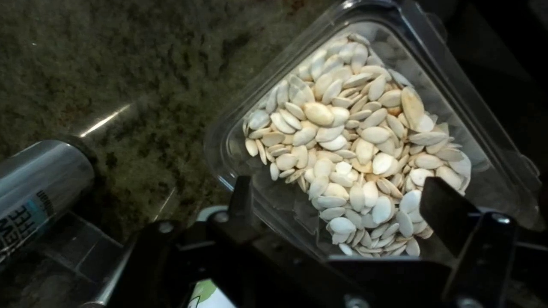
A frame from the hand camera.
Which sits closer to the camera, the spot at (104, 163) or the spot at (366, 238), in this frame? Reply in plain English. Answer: Closer: the spot at (366, 238)
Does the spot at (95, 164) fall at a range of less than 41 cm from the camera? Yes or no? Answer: Yes.
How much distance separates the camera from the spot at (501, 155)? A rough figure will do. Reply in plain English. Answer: Maybe 20 cm.
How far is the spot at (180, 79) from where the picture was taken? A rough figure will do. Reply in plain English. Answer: 24 cm or so.
